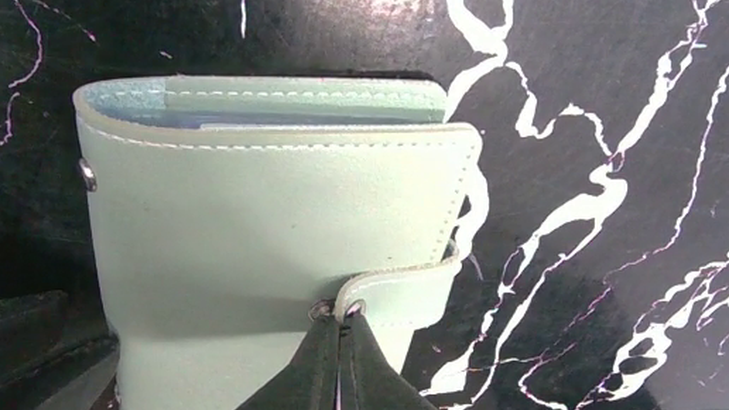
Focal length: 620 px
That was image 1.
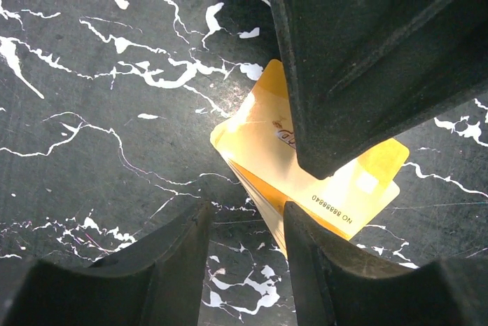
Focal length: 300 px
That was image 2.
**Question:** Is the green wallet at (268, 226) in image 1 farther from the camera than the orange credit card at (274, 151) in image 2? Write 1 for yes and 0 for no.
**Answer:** 0

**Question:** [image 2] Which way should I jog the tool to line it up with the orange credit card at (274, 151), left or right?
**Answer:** Right

